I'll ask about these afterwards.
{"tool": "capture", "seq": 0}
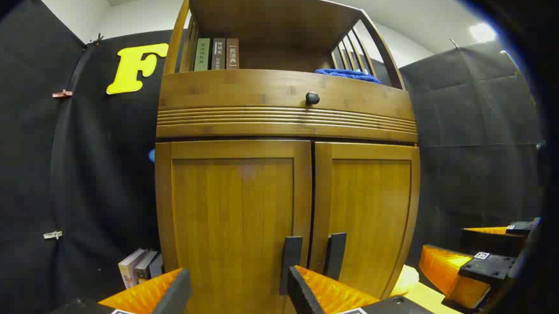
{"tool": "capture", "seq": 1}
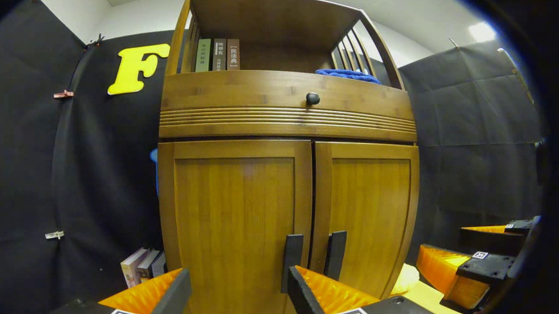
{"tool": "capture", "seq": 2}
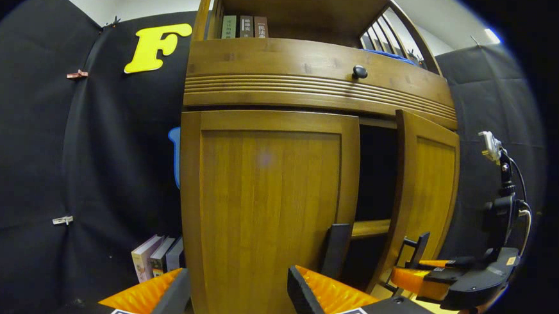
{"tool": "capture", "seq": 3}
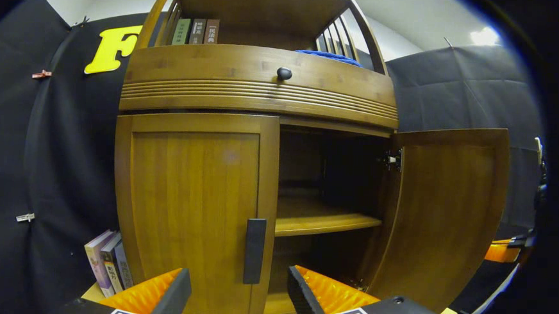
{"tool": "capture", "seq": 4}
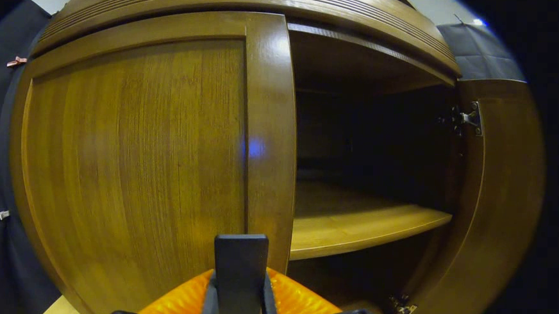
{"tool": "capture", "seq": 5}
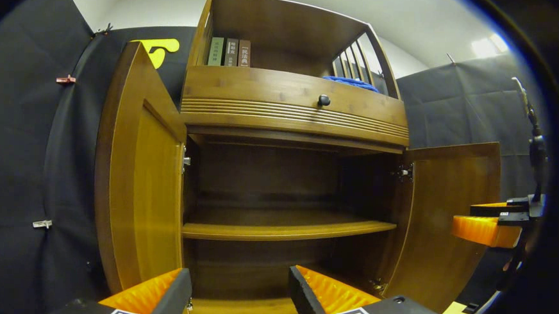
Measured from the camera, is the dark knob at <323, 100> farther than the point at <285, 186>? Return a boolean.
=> false
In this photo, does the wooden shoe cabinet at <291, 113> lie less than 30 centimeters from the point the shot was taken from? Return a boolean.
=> false
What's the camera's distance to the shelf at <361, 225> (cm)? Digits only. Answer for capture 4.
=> 24.4
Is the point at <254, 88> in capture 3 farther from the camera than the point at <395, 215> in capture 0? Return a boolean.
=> false
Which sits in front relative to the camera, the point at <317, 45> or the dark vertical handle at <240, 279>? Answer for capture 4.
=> dark vertical handle at <240, 279>
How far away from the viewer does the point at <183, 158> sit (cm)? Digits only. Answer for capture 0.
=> 31.0
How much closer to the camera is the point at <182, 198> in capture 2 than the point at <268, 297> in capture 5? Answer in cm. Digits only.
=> 20.8
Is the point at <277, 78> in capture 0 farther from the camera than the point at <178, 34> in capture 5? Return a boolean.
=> false
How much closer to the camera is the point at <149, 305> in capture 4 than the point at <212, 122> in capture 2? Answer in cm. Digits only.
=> 22.8
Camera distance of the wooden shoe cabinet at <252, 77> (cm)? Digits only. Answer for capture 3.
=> 33.5
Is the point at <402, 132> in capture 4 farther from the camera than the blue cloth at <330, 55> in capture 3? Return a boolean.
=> false
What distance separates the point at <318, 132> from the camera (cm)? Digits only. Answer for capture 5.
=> 42.1
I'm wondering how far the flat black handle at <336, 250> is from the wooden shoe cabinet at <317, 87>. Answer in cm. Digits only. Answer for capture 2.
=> 29.5
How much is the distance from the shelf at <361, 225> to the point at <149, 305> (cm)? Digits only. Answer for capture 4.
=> 25.4
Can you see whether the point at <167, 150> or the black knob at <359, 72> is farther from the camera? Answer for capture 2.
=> point at <167, 150>
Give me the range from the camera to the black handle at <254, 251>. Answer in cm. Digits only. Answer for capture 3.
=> 31.0
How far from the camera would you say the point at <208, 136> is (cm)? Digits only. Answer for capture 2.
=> 28.9
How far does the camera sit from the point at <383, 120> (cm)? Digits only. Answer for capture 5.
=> 47.7
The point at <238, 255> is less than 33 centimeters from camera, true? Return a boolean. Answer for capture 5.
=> false
